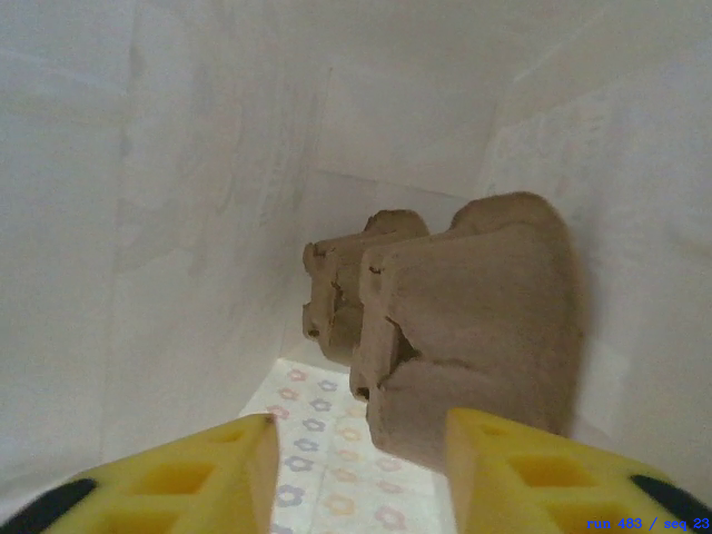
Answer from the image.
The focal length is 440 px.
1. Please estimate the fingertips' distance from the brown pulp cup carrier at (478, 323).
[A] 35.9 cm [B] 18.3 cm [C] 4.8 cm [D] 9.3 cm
C
